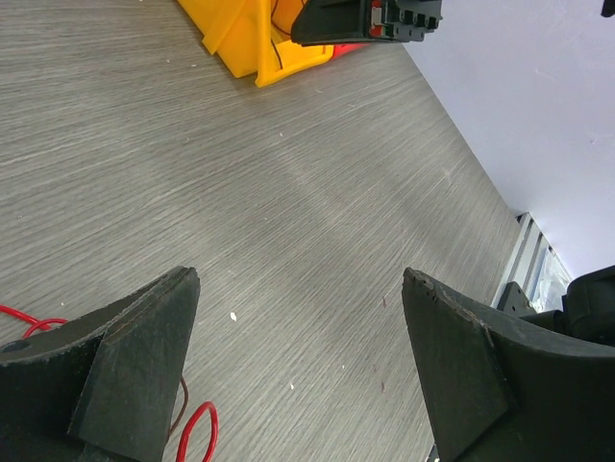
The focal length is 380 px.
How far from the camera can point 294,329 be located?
27.0cm

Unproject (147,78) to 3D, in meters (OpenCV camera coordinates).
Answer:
(-0.117, -0.113, 0.273)

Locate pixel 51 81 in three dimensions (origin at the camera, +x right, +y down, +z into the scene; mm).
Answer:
(-158, -93, 228)

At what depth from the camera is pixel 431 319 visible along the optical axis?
4.57 inches

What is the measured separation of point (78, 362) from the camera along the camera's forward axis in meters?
0.070

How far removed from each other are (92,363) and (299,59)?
32.6 cm

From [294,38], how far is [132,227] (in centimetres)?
18.5

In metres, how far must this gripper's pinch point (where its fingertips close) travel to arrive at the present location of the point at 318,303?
0.148

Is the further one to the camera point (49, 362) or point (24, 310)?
point (24, 310)

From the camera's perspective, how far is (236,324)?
0.800 ft

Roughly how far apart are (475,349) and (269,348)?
184 millimetres

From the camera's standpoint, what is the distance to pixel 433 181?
486mm

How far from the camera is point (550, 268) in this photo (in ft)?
2.022

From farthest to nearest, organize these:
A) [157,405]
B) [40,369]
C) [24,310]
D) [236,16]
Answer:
[236,16] > [24,310] > [157,405] > [40,369]

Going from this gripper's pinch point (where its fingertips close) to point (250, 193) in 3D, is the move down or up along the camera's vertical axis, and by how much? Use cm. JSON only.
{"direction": "up", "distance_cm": 4.8}

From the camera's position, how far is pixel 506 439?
0.249 feet

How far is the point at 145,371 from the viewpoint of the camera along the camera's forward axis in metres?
0.100

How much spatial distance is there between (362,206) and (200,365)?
21.9 centimetres

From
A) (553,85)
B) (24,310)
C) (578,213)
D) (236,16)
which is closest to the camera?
(24,310)

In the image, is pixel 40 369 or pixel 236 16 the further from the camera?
pixel 236 16

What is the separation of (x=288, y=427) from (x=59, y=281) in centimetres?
15.9

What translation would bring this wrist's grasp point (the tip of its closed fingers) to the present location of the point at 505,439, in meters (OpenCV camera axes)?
(0.044, 0.024, -0.073)

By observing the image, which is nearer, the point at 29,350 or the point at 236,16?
the point at 29,350

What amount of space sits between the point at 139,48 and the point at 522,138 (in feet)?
1.873

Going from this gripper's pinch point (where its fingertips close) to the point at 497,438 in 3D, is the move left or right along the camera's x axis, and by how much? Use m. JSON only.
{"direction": "right", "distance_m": 0.043}

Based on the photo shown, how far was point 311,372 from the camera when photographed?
265mm

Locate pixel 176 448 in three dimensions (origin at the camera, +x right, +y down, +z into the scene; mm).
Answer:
(-69, 113, 196)
